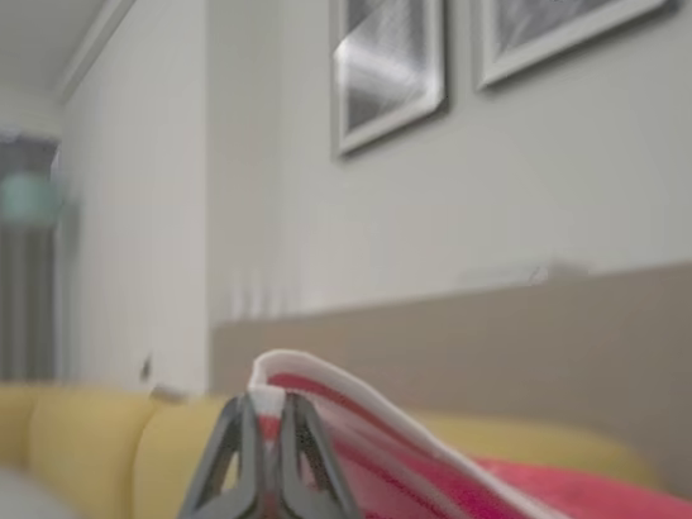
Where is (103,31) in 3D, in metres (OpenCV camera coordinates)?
(-1.047, -0.981, 2.730)

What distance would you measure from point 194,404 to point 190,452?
181 mm

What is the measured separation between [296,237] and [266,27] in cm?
70.5

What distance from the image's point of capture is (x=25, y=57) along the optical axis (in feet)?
10.123

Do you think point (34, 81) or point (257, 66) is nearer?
point (257, 66)

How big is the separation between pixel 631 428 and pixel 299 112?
4.757 feet

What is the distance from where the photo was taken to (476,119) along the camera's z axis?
1.487 m

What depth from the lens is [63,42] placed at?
3.006 m

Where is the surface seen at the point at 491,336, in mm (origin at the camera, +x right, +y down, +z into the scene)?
(237, 128, 1051)

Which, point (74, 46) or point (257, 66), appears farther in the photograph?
point (74, 46)

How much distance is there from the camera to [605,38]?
126.2cm

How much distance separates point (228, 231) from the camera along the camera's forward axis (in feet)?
6.277

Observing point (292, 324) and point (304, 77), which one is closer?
point (292, 324)

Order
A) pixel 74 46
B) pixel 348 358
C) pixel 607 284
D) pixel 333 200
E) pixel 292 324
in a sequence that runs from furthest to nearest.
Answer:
pixel 74 46, pixel 333 200, pixel 292 324, pixel 348 358, pixel 607 284

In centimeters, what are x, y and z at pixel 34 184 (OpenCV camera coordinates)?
(-146.0, -36.4, 284.3)

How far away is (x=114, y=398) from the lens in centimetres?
172.1

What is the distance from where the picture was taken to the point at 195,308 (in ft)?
6.189

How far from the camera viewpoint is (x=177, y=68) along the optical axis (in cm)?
214.3

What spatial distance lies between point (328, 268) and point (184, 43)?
0.918m

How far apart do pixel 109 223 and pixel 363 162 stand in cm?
134.6

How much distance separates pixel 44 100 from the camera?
135.37 inches

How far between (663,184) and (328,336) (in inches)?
26.88

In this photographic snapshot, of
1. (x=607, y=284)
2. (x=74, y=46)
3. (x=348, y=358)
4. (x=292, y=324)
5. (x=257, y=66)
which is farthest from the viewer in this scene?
(x=74, y=46)
